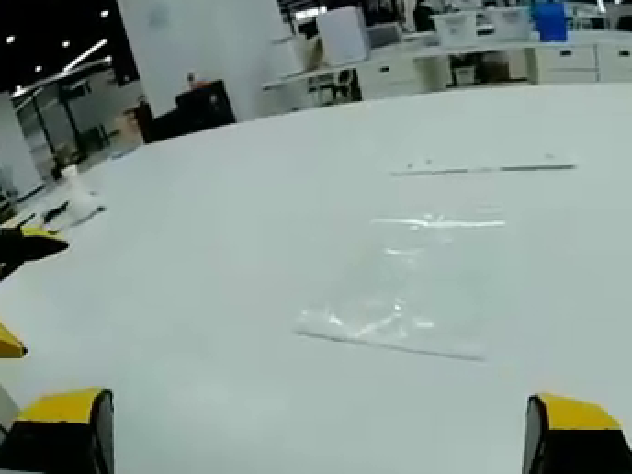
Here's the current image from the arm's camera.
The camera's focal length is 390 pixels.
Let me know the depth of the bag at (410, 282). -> 37.7 cm.
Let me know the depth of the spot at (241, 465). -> 24.0 cm.
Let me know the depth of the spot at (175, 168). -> 106.1 cm.
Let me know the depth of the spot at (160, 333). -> 40.0 cm.
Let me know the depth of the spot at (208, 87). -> 248.2 cm.
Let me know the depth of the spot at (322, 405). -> 27.6 cm.
